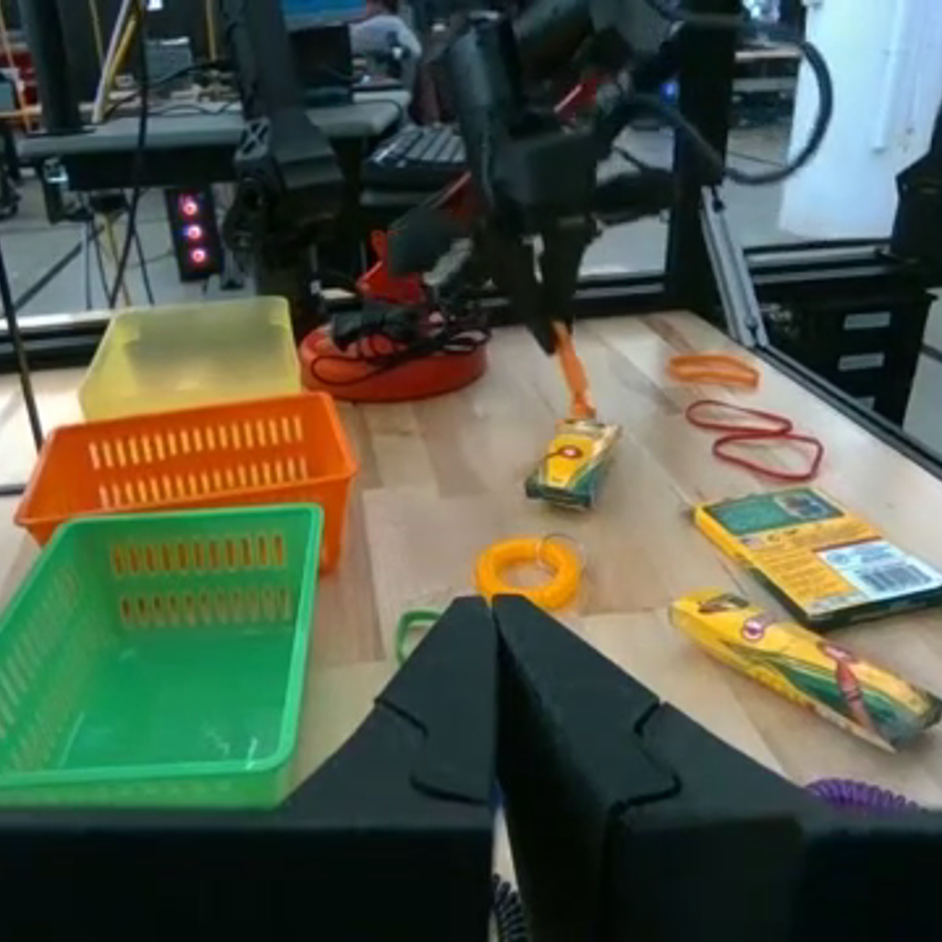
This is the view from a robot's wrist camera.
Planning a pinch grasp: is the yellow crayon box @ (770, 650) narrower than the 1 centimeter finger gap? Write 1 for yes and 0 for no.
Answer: 0
